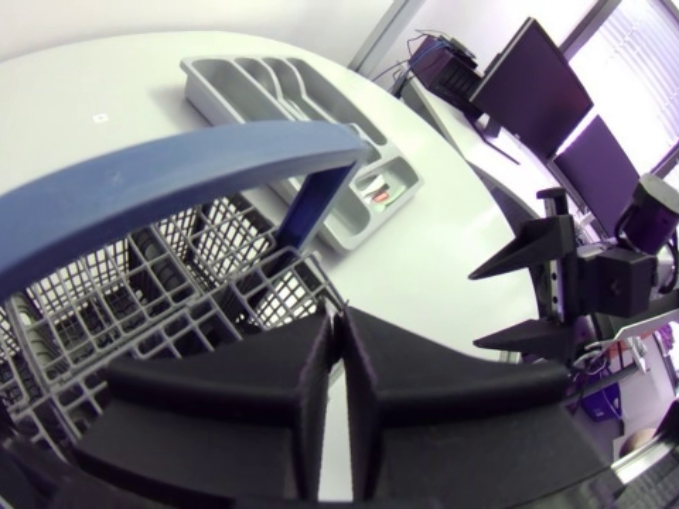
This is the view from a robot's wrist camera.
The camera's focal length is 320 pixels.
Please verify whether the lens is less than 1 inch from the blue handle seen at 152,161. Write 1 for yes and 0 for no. 0
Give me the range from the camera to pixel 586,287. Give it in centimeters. Approx. 19.8 centimeters.
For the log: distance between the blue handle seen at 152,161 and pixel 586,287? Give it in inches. Approx. 10.9 inches.
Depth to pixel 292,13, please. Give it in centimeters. Approx. 73.2 centimeters.
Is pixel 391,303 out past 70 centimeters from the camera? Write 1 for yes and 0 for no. 0
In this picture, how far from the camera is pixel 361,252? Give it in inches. Approx. 16.1 inches.
